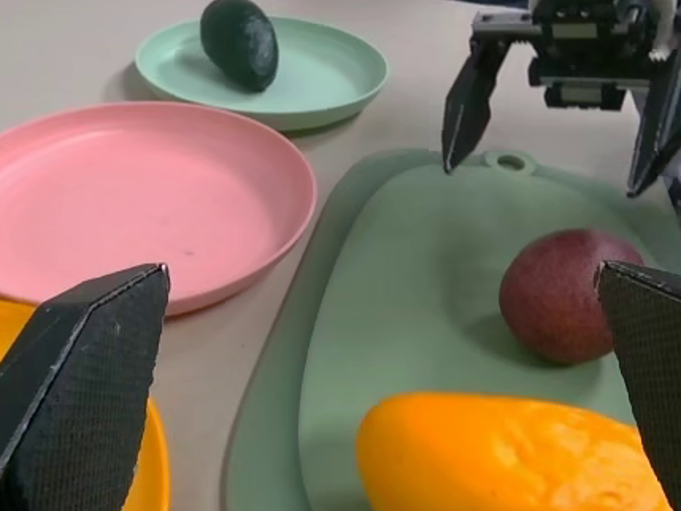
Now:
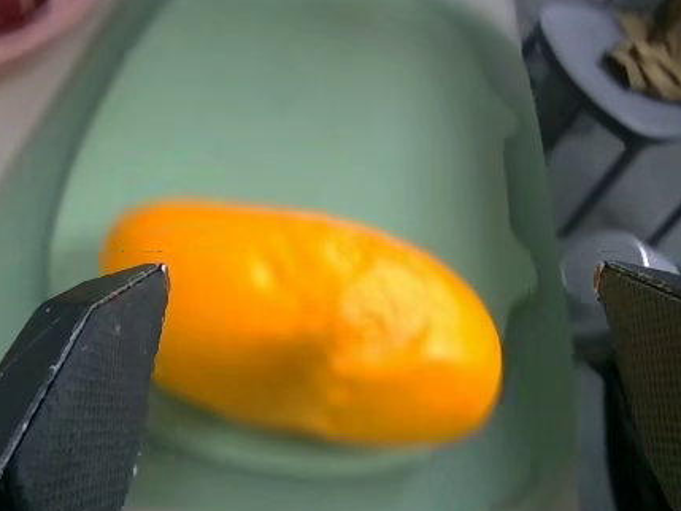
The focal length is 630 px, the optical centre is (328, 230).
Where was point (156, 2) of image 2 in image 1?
[349, 216]
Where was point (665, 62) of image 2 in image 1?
out of view
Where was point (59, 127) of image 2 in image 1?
[291, 330]
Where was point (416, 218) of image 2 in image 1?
[610, 393]
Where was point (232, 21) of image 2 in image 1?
[413, 226]
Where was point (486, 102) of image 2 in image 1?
hidden
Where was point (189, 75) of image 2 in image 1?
[387, 276]
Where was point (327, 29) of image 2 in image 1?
[495, 224]
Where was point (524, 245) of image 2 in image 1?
out of view
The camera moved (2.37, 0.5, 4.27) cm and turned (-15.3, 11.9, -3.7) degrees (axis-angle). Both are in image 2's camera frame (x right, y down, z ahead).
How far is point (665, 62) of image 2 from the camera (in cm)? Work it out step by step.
Same point in image 1: out of view, so can't triangulate
Depth by eye: about 103.4 cm
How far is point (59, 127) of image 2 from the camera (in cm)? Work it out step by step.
Same point in image 1: (291, 330)
Lens distortion: small
With the camera's turn undone = (291, 330) rotated by (15.3, -11.9, 3.7) degrees = (155, 154)
Disparity in x = 155 - 59 = 96 px
Pixels from centre = 155 - 328 = -173 px
Depth = (focal length * move right - pixels from centre * move ahead) / disparity = (630 * 2.37 - (-173) * 4.27) / 96 = (1493.1 - (-738.71)) / 96 = 2231.81 / 96 = 23.2 cm
